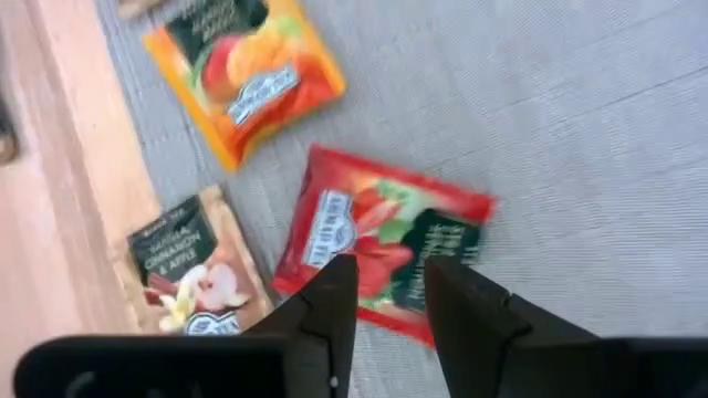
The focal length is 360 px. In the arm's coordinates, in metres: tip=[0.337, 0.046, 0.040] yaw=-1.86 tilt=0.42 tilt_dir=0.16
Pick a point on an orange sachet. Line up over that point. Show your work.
Orange sachet: pixel (246, 77)
Going straight down, the gripper lands at: (400, 248)
Gap right in the image ≈ -0.066 m
Gap up in the image ≈ 0.072 m
Image right, in the arm's axes = (cos(yaw), sin(yaw)) = (cos(-1.86), sin(-1.86)) = (-0.285, -0.958)
Image up, in the arm's axes = (-sin(yaw), cos(yaw)) = (0.958, -0.285)
Move = gap right · image right + gap up · image up = -0.066 · (-0.285, -0.958) + 0.072 · (0.958, -0.285) = (0.088, 0.043) m
New position = tip + move = (0.337, 0.046) + (0.088, 0.043) = (0.425, 0.089) m
Distance to move = √(0.088² + 0.043²) = 0.098 m
Already lined up (within 0.02 m)? 0.098 ≥ 0.02, so no
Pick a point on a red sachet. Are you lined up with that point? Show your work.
Red sachet: pixel (382, 237)
Going straight down, the gripper lands at: (400, 248)
Gap right in the image ≈ -0.007 m
Gap up in the image ≈ 0.004 m
Image right, in the arm's axes = (cos(yaw), sin(yaw)) = (cos(-1.86), sin(-1.86)) = (-0.285, -0.958)
Image up, in the arm's axes = (-sin(yaw), cos(yaw)) = (0.958, -0.285)
Move = gap right · image right + gap up · image up = -0.007 · (-0.285, -0.958) + 0.004 · (0.958, -0.285) = (0.006, 0.006) m
New position = tip + move = (0.337, 0.046) + (0.006, 0.006) = (0.343, 0.052) m
Distance to move = √(0.006² + 0.006²) = 0.008 m
Lined up (within 0.02 m)? 0.008 < 0.02, so yes
